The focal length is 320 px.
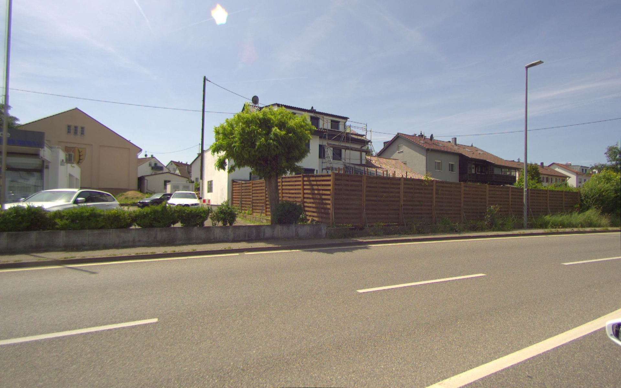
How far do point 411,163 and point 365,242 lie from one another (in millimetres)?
33542

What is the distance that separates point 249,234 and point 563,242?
35.2 feet

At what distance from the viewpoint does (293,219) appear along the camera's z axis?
10.7 metres

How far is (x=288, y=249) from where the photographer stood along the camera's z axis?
8500mm

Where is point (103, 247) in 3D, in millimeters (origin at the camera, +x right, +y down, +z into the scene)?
(-5105, 1192, 7758)

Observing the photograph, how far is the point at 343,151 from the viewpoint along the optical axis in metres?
31.3

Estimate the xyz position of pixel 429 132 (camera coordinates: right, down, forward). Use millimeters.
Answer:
(15684, -8271, 43028)

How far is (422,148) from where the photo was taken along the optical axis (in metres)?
39.8

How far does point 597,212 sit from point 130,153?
54414 mm

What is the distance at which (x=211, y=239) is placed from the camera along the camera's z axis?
9304 millimetres

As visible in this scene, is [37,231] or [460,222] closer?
[37,231]

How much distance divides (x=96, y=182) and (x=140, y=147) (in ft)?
25.6

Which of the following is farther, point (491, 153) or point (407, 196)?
point (491, 153)

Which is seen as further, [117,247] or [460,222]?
[460,222]

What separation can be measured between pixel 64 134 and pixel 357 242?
164 ft

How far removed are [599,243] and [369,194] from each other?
313 inches

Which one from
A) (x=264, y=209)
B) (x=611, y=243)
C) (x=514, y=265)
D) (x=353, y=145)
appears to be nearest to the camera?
(x=514, y=265)

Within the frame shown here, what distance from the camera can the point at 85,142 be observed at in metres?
45.3

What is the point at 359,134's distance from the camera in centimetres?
3234

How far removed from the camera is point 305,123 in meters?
10.7

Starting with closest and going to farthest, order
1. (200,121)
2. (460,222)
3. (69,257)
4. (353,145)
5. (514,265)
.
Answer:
(69,257)
(514,265)
(460,222)
(200,121)
(353,145)

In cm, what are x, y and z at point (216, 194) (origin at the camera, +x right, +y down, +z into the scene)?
(-680, -10, 2250)

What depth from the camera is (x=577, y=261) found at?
306 inches
